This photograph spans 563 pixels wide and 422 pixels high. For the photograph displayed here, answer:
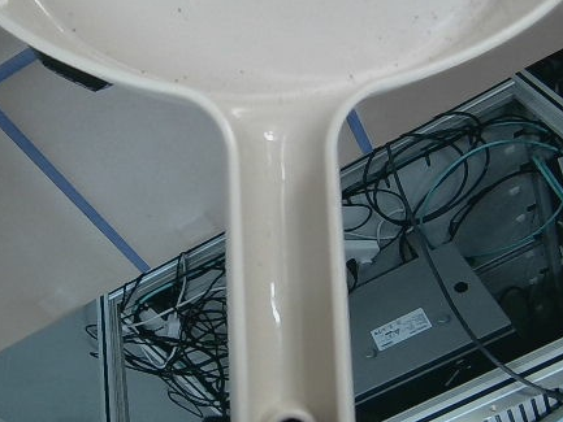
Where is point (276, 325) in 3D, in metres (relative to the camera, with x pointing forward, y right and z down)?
(0.157, -0.001, 0.030)

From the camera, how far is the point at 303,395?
153mm

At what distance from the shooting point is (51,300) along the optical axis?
0.598m

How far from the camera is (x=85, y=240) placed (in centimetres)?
56.4

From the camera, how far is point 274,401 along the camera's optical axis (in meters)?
0.152

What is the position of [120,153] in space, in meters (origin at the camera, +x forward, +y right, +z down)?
(0.518, -0.139, -0.049)

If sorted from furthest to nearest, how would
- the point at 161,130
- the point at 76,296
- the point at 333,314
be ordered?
1. the point at 76,296
2. the point at 161,130
3. the point at 333,314

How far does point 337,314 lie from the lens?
0.150 m

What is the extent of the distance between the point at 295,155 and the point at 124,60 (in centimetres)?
8.0

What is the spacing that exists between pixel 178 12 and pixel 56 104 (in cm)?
29.2

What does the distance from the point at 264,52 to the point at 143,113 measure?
11.95 inches

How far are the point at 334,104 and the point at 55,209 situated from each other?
424 mm

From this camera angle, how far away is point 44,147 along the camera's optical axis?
1.619 ft

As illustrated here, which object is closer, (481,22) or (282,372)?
(282,372)

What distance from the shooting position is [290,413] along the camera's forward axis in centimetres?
15.1

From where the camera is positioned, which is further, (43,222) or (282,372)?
(43,222)

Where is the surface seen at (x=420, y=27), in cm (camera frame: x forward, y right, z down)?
(21.7, 4.8, -6.4)

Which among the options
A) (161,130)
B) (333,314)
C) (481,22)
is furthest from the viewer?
(161,130)

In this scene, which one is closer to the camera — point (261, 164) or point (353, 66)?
point (261, 164)

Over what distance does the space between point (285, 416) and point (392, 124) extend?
0.462m

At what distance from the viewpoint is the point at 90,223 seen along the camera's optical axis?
0.554m

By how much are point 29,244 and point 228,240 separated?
455 millimetres

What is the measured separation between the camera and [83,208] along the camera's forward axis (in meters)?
0.542
